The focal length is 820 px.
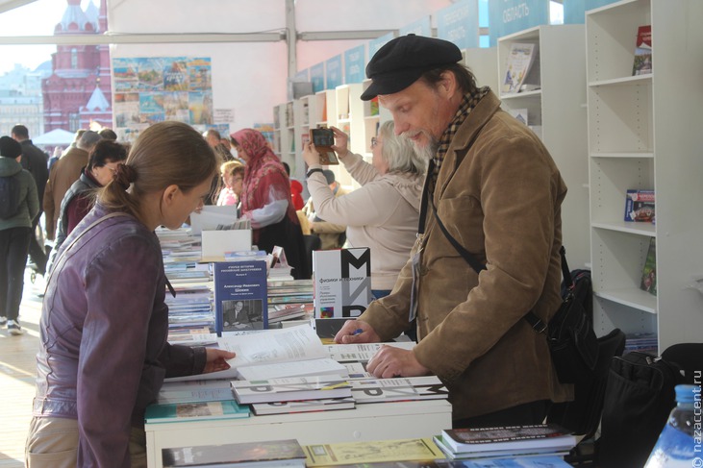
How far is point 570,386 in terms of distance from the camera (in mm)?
1924

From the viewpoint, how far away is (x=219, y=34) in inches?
535

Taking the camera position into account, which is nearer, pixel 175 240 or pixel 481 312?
pixel 481 312

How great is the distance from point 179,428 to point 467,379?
685 mm

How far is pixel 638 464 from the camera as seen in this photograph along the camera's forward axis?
238cm

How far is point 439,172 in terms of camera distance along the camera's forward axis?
1.96m

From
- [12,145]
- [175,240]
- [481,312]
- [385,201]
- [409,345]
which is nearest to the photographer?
[481,312]

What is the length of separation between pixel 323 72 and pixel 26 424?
774 centimetres

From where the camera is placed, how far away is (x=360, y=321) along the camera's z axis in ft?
7.16

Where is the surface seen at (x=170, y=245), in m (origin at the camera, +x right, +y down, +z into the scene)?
(-1.13, 0.07, 5.16)

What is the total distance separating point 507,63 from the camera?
5.22m

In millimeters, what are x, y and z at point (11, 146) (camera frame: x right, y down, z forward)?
(-2810, -722, 6805)

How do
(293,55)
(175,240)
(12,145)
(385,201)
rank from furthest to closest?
(293,55), (12,145), (175,240), (385,201)

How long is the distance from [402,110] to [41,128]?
13.9 m

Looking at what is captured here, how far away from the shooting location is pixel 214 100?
45.7 ft

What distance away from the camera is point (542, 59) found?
4.77m

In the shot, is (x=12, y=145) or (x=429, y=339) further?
(x=12, y=145)

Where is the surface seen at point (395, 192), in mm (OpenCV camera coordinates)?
(185, -173, 3455)

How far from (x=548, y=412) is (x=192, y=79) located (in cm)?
1251

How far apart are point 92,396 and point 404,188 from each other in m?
2.12

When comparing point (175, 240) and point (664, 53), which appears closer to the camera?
point (664, 53)

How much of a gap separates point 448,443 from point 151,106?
1321 cm

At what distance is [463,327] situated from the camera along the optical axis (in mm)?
1741
